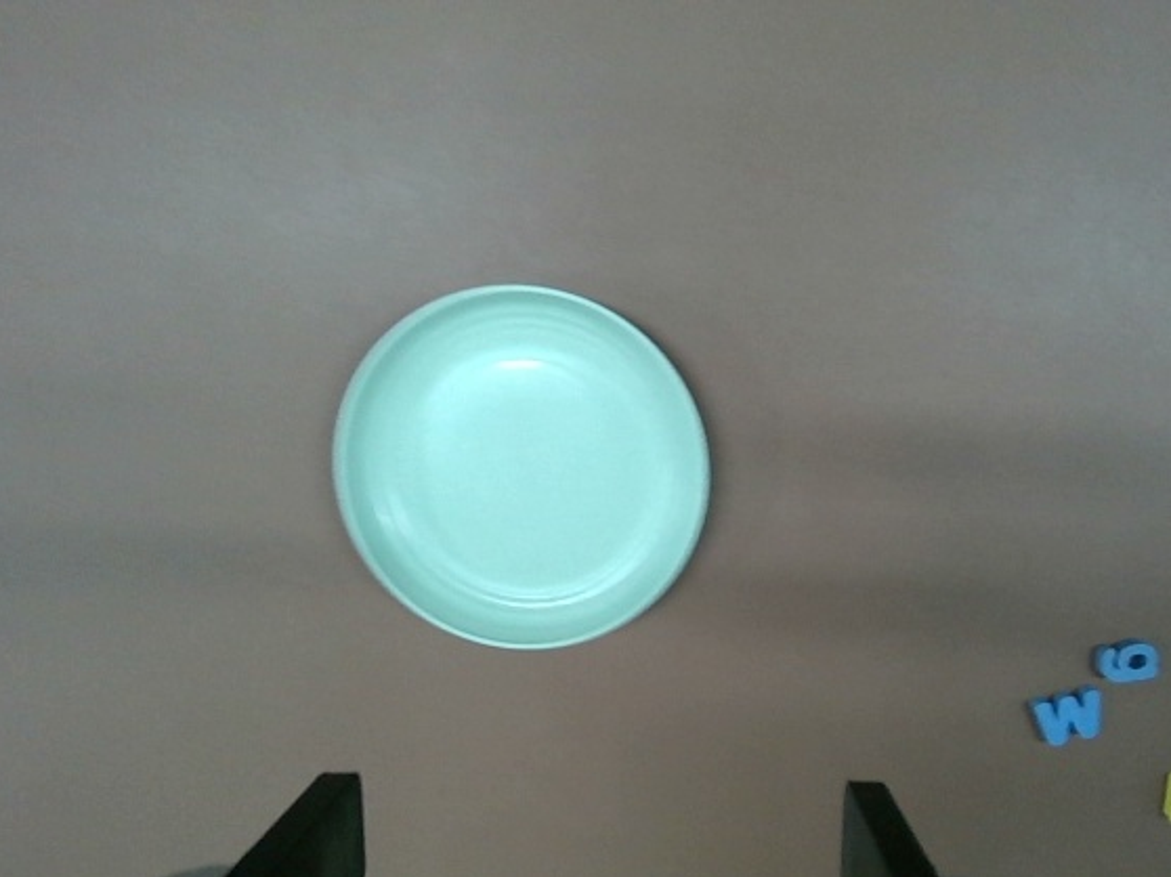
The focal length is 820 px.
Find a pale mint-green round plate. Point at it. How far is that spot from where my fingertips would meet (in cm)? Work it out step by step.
Where the fingertips would meet: at (605, 819), depth: about 16.4 cm
Pale mint-green round plate: at (521, 471), depth: about 46.1 cm
Ahead = object depth - fingertip depth = 46.1 - 16.4 = 29.7 cm
Right of the fingertips: about -6.6 cm
Down from the fingertips: about -8.6 cm
Distance = sqrt(ahead^2 + right^2 + down^2) = sqrt(29.7^2 + (-6.6)^2 + (-8.6)^2) = 31.6 cm
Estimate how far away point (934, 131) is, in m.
0.421
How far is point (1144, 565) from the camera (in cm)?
47.7
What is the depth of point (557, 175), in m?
0.427
